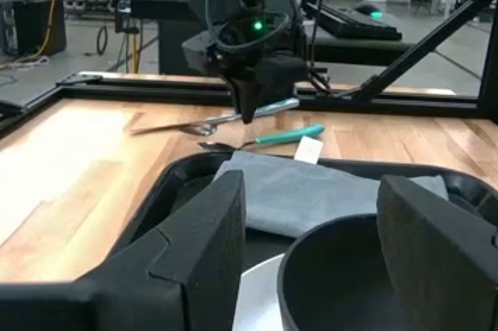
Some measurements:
Along the gripper's pointing direction, the grey napkin @ (302, 193) lies ahead of the fingertips by 32.0 cm.
To be level with the black tray @ (188, 175), the gripper must still advance 37.4 cm.
The side-to-side move that centers the gripper on the black tray @ (188, 175) is 10.8 cm left.
In the gripper's camera frame, the direction toward the grey napkin @ (302, 193) is down.
